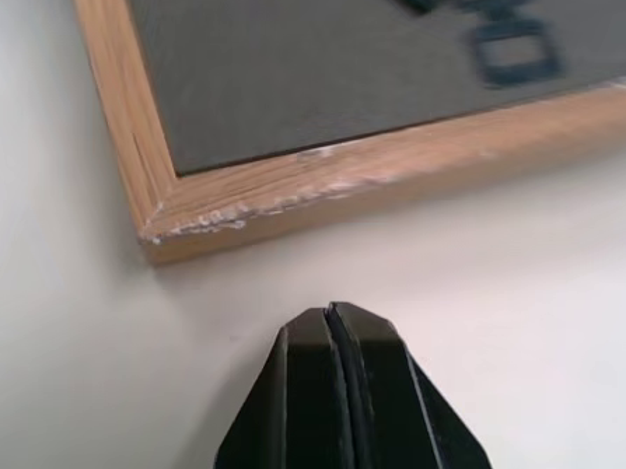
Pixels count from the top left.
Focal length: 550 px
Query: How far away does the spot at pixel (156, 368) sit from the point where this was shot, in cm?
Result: About 10.3 cm.
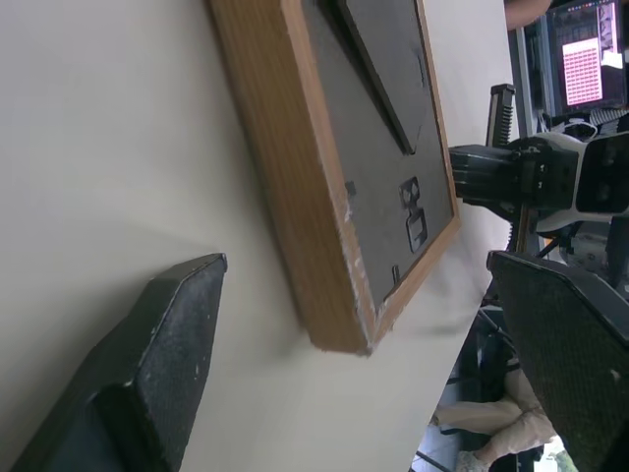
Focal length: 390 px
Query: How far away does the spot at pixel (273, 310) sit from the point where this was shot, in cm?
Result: About 11.8 cm.
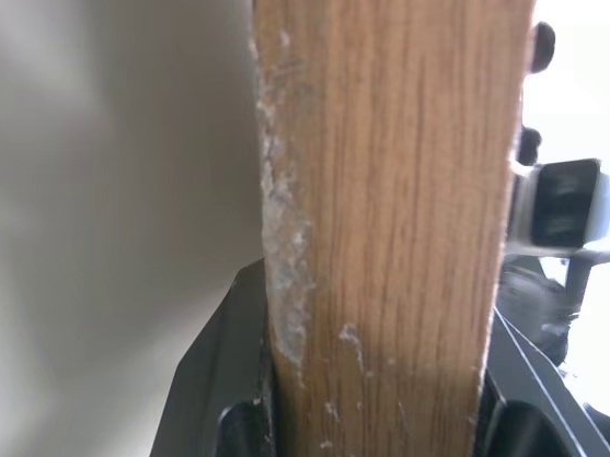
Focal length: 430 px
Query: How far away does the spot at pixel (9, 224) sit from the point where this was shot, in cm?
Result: About 7.7 cm.
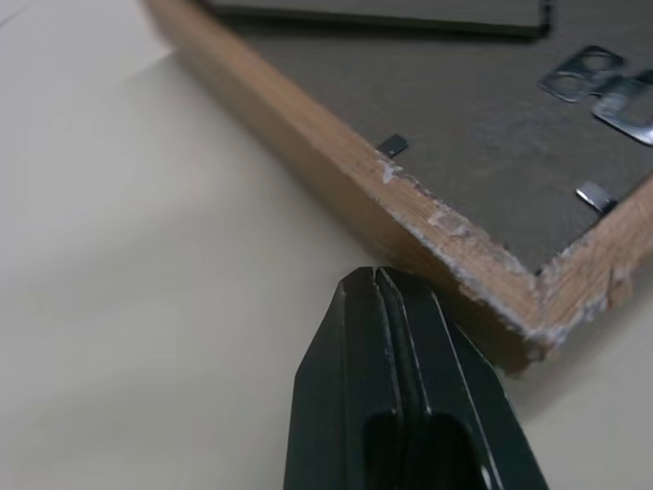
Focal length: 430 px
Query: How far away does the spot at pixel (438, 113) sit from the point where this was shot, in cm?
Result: About 10.6 cm.
